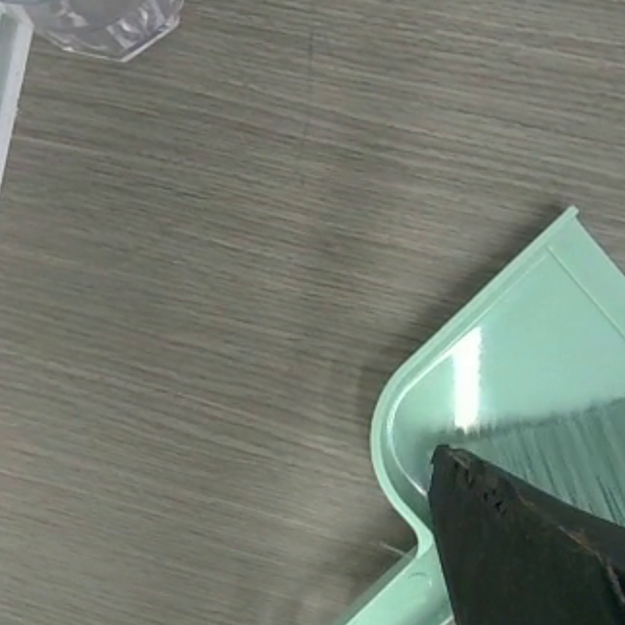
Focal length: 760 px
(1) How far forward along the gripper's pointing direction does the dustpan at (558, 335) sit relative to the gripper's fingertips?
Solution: 11.6 centimetres along the approach axis.
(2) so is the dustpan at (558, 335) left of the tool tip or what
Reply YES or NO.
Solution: NO
